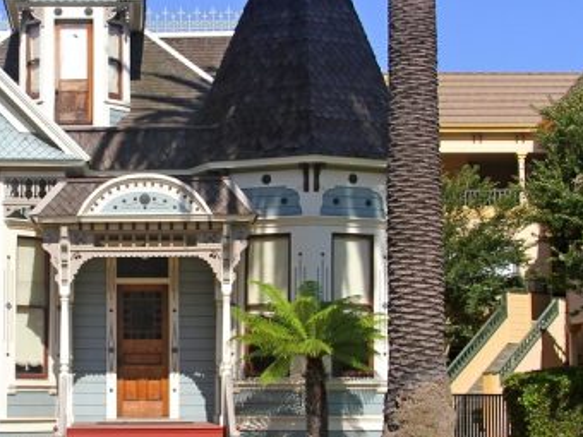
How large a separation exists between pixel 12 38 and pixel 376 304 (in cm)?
1026

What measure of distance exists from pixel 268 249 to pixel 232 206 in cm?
147

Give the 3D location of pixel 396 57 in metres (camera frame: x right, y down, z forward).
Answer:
(1.36, -2.08, 18.03)

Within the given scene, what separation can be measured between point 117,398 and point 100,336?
3.58 feet

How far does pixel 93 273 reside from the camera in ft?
78.1

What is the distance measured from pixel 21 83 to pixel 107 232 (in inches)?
211

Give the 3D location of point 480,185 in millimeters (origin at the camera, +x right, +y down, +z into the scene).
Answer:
(5176, -903, 38669)

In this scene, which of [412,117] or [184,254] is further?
[184,254]

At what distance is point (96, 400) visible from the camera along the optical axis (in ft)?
77.2

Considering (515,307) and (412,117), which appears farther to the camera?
(515,307)

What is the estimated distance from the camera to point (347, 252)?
23.4 m

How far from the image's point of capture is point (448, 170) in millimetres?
45168

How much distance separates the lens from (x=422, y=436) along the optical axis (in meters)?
17.1

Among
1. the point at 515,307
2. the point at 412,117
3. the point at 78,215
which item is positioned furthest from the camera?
the point at 515,307

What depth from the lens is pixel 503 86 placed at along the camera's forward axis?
4608 cm

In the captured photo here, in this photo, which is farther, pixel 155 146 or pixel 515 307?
pixel 515 307

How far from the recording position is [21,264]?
2331cm

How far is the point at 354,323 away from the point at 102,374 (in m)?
4.88

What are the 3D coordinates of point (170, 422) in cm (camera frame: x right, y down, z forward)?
(-199, 336, 2279)

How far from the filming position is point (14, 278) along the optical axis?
910 inches

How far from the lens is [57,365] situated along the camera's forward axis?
23.2 m

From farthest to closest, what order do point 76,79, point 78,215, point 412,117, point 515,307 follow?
point 515,307, point 76,79, point 78,215, point 412,117

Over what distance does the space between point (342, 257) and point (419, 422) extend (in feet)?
21.4
